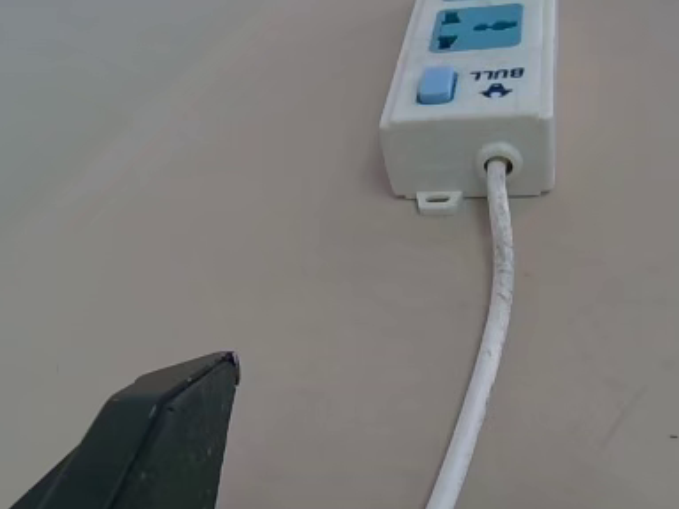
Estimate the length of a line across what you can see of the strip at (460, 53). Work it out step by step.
Real size ≈ 5.3 cm
Endpoints: (400, 53), (554, 55)
Size in the image = √((554 − 400)² + (55 − 53)²) = 154 px
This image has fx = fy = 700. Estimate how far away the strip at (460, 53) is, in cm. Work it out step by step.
Depth = focal length × real size ÷ size in the image = 700 × 5.3 ÷ 154 = 24.1 cm
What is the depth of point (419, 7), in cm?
26.5
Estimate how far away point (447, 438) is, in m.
0.174
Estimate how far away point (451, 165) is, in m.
0.228
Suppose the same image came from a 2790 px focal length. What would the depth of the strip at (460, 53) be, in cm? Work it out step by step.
Depth = focal length × real size ÷ size in the image = 2790 × 5.3 ÷ 154 = 96.0 cm
